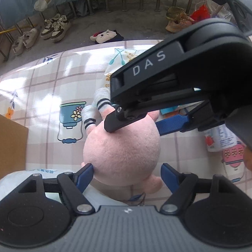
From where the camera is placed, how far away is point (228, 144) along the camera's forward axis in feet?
0.549

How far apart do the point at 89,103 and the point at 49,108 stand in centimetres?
8.3

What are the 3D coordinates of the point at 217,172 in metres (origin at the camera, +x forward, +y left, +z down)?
(0.199, -0.153, 0.077)

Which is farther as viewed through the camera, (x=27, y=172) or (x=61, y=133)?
(x=61, y=133)

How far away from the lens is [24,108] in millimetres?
254

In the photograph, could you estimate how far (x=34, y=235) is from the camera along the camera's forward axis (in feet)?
0.114

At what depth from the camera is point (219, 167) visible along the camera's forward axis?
202mm

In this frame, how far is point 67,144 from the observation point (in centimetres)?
22.2

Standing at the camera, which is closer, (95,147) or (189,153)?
(95,147)

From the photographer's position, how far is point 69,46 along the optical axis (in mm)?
855

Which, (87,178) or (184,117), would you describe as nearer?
(87,178)

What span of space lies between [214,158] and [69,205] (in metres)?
0.229

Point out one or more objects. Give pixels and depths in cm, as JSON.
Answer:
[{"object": "pink plush toy", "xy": [122, 149], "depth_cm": 14.1}]

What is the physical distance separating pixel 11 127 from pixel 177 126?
255mm

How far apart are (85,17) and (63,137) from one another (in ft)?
4.042

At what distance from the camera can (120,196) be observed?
0.646 ft

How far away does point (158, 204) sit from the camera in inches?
7.56

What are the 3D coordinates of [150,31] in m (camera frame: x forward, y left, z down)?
(0.870, -0.172, -0.684)
